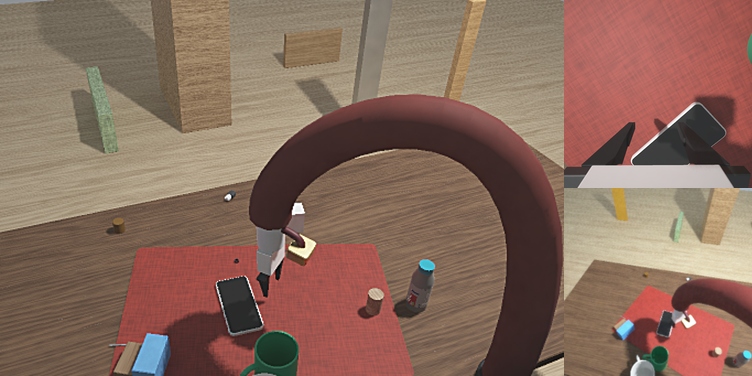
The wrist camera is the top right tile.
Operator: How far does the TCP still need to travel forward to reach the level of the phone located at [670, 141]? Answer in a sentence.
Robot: In the pointing direction, the distance still to close between the jaws and the phone located at [670, 141] is 47 millimetres.
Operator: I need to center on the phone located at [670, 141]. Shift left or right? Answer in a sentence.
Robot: Relative to the gripper, the phone located at [670, 141] is on the right.
